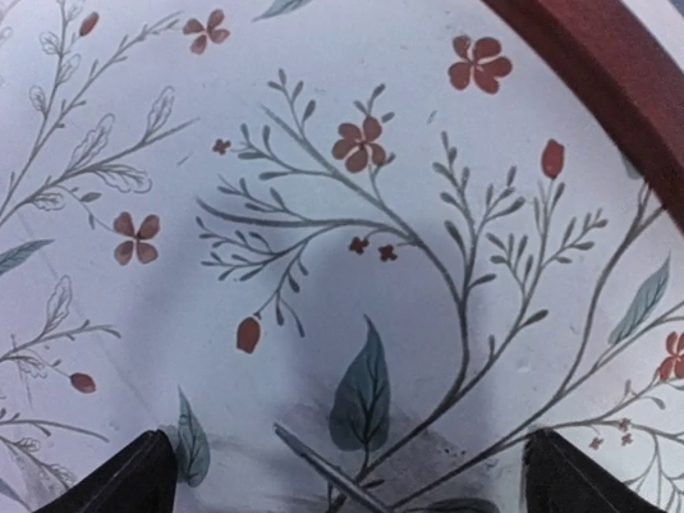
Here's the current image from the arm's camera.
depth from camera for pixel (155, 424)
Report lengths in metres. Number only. 0.098
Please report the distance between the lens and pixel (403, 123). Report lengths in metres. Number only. 0.095
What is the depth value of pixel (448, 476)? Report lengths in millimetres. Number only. 96
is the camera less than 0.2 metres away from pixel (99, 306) yes
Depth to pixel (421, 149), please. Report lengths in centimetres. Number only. 9.5
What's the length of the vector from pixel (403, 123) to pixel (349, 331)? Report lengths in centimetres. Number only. 4.9
